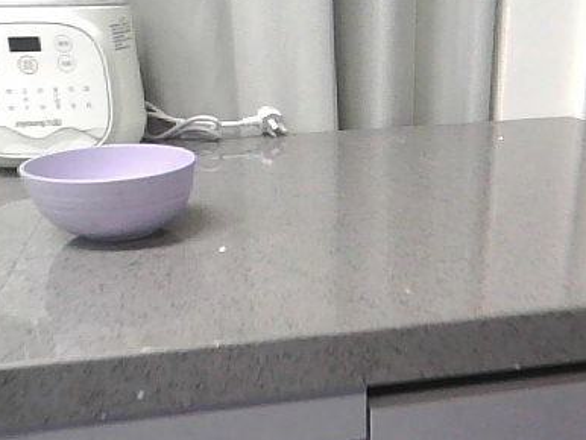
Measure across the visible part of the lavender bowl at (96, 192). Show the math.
Real size ≈ 11.7 cm
Opposite edges: (28, 192), (190, 192)
Size in pixels = 190 - 28 = 162 px
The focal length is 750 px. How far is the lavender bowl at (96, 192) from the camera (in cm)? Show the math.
Distance = focal length · real size / size in pixels = 750 · 11.7 / 162 = 54.2 cm
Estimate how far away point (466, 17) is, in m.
1.02
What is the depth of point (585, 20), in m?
1.03
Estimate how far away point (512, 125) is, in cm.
103.7
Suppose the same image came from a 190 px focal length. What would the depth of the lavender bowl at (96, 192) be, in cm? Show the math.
Distance = focal length · real size / size in pixels = 190 · 11.7 / 162 = 13.7 cm
